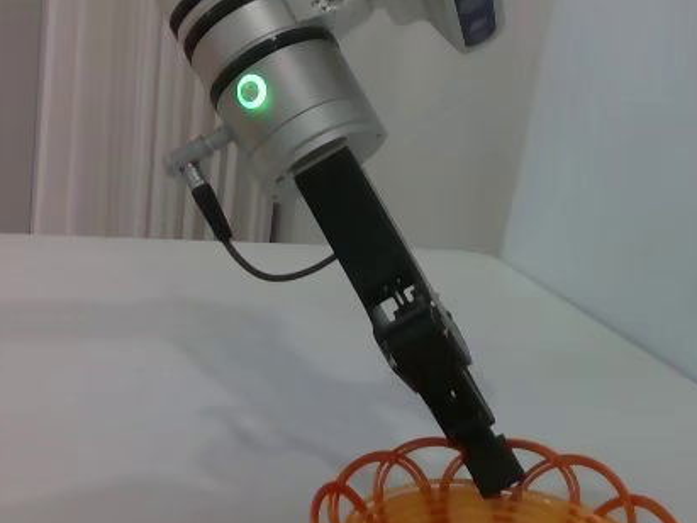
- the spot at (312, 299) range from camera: 2ft
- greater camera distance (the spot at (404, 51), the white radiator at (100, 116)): The white radiator at (100, 116)
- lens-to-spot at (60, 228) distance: 6ft
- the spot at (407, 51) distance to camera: 5ft
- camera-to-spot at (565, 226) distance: 3ft
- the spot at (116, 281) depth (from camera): 2ft
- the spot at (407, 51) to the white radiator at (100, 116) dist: 2ft
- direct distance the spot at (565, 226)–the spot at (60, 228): 4ft
